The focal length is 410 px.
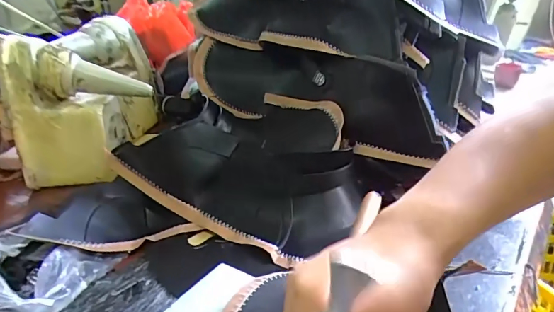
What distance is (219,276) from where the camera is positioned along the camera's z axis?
394 mm

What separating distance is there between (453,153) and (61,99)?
0.53 m

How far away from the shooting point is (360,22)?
1.927 ft

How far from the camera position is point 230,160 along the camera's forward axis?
52.4 cm

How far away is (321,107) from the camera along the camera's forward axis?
0.57 metres

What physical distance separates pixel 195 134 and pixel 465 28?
43.7 cm

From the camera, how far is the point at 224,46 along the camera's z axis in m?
0.68

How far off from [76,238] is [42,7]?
99.38 inches

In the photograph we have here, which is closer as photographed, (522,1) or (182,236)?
(182,236)

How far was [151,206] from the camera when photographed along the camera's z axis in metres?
0.56

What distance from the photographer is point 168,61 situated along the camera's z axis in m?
1.04

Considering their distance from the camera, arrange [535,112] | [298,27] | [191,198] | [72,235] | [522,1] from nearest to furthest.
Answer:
[535,112] → [72,235] → [191,198] → [298,27] → [522,1]

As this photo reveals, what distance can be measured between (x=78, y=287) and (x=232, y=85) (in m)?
0.42

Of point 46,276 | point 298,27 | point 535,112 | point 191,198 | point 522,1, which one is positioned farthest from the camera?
point 522,1

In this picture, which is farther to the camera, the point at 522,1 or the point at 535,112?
the point at 522,1

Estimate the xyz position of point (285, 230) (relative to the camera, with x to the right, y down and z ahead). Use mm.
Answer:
(10, 84, 466)

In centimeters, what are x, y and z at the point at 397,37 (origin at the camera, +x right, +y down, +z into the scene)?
(17.7, -17.4, 60.7)

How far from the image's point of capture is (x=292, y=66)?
646mm

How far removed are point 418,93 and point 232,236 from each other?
298 millimetres

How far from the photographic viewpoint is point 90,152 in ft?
1.95

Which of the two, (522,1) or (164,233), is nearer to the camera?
(164,233)

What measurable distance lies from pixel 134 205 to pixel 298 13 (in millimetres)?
382

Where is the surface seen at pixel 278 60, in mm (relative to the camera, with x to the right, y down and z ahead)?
(3, -151, 656)
